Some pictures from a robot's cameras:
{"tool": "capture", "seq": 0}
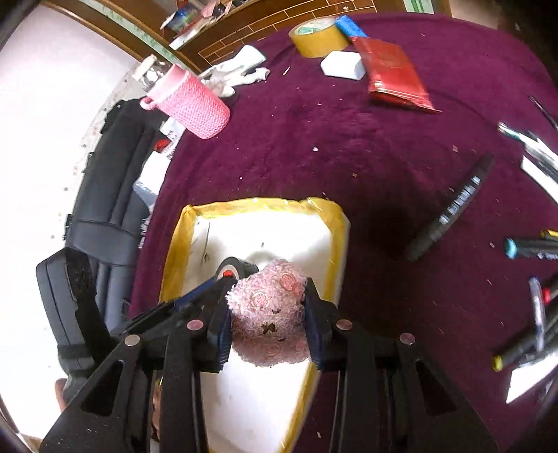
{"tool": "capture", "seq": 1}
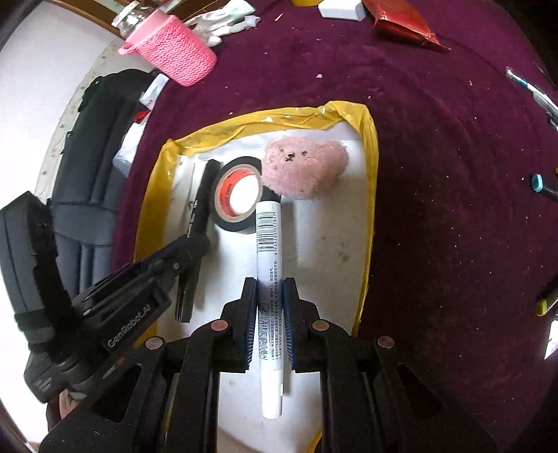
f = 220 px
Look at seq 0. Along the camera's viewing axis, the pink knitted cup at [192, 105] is 27.8 centimetres out.
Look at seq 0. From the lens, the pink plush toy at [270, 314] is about 9.3 centimetres away.
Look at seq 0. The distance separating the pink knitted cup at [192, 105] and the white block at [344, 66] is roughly 23.1 centimetres.
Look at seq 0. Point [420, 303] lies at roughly 13.4 centimetres from the camera.
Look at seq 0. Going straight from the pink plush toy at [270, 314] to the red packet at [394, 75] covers 26.8 centimetres.
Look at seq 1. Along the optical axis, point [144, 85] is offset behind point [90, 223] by 12.7 centimetres.
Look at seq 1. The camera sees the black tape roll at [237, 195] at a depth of 17.2 centimetres.
